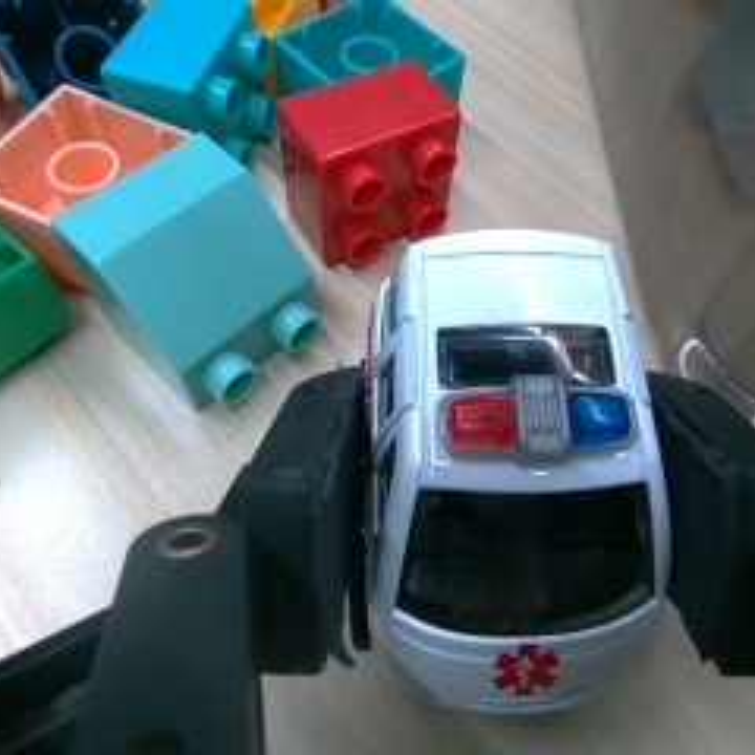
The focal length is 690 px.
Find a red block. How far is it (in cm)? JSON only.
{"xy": [369, 130], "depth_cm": 13.0}
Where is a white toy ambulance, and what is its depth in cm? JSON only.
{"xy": [517, 511], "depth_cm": 7.8}
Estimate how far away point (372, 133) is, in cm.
12.9
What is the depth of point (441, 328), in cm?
8.3
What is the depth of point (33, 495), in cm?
12.1
